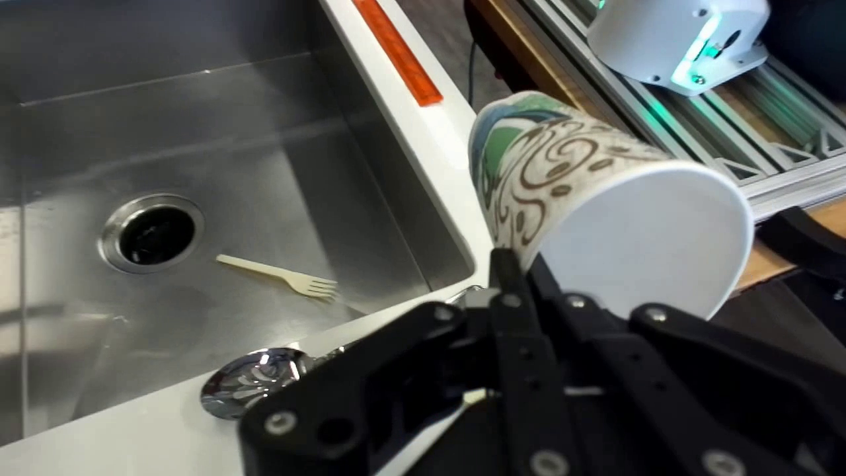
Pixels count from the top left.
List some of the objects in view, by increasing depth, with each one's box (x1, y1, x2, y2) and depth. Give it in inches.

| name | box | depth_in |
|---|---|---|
| orange plastic strip | [352, 0, 443, 106] | 21.4 |
| beige plastic fork | [216, 255, 337, 299] | 22.9 |
| stainless steel sink | [0, 0, 472, 444] | 25.8 |

